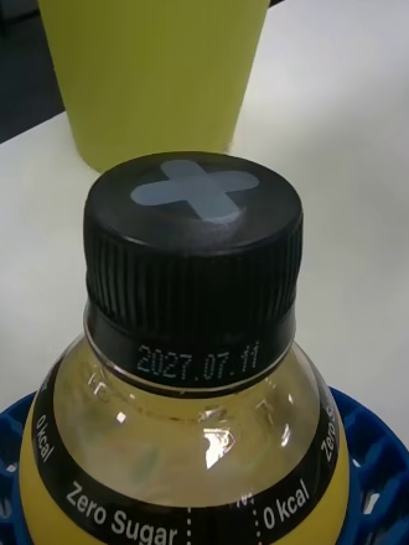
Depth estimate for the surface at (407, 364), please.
approximately 13.7 in
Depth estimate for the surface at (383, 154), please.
approximately 19.3 in
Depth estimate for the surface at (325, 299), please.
approximately 14.7 in
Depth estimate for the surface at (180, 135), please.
approximately 15.2 in
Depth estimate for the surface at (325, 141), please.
approximately 19.4 in
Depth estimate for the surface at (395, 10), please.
approximately 27.8 in
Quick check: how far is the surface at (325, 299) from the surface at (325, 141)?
approximately 7.8 in
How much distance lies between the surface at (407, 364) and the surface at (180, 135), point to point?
approximately 9.4 in
